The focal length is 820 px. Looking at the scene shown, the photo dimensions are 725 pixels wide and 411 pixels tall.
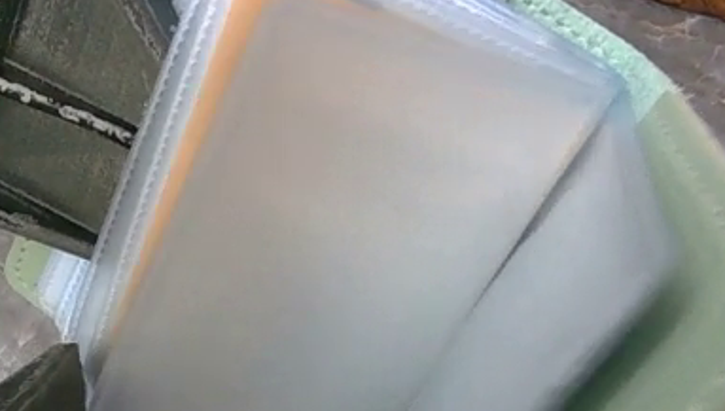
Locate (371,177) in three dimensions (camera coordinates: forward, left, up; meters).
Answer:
(0.117, -0.001, 0.004)

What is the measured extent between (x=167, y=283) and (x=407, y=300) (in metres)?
0.04

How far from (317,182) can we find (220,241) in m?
0.02

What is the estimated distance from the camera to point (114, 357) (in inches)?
5.20

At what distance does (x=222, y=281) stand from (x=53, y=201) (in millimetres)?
43

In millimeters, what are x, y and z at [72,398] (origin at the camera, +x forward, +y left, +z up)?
(128, 47, -32)

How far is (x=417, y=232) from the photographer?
0.12 meters

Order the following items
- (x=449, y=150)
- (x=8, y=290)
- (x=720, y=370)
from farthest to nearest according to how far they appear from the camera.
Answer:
(x=8, y=290), (x=449, y=150), (x=720, y=370)

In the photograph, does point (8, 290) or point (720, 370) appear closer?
point (720, 370)

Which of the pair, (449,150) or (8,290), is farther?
(8,290)

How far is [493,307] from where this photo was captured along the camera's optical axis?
0.377 feet

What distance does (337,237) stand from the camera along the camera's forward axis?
12.0 centimetres

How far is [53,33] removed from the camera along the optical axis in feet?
0.46

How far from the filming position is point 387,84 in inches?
4.47

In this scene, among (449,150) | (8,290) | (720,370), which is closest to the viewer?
(720,370)

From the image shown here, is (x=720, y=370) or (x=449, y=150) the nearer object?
(x=720, y=370)

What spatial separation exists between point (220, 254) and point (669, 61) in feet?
0.74

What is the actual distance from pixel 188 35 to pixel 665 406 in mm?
83

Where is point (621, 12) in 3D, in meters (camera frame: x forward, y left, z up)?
(0.313, -0.092, 0.069)

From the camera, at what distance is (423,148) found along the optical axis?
0.12 meters

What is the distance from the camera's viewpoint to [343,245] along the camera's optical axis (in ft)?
0.39

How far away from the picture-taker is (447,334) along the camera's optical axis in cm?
12.6

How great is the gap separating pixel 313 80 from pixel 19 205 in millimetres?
66
